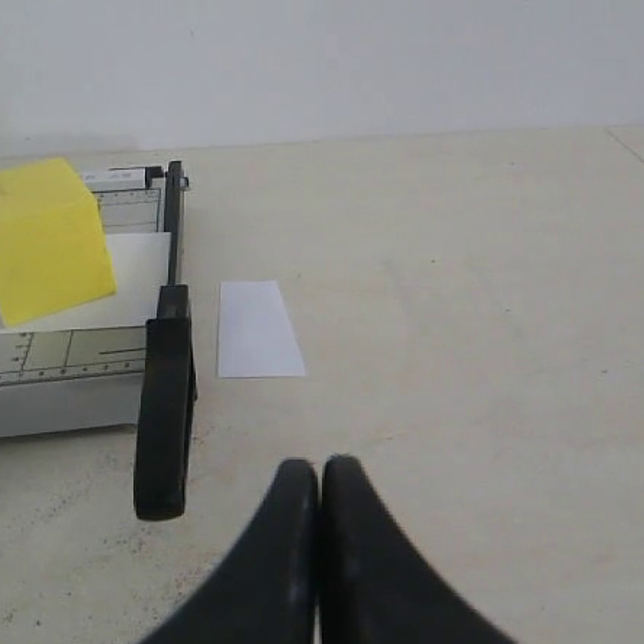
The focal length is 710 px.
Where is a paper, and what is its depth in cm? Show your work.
Position in the image: (257, 340)
Edges: (219, 329), (292, 329)
Apparent size = 292 - 219 = 73 px
Physical size ≈ 4.4 cm
Depth = focal length · physical size / apparent size = 710 · 4.4 / 73 = 42.8 cm
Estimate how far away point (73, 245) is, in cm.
37.3
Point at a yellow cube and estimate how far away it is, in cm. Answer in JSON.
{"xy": [31, 216], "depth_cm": 35.6}
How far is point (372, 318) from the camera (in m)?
0.44
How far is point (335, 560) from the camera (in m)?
0.09
